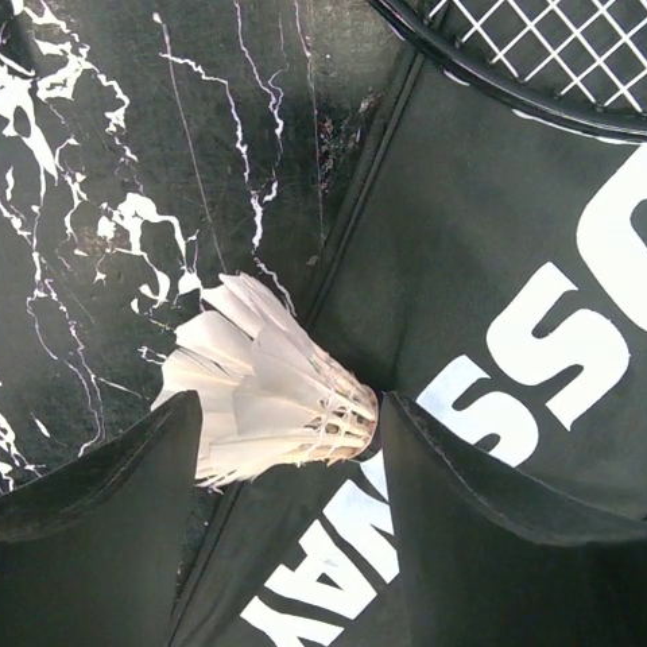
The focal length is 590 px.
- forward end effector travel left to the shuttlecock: 1 centimeter.
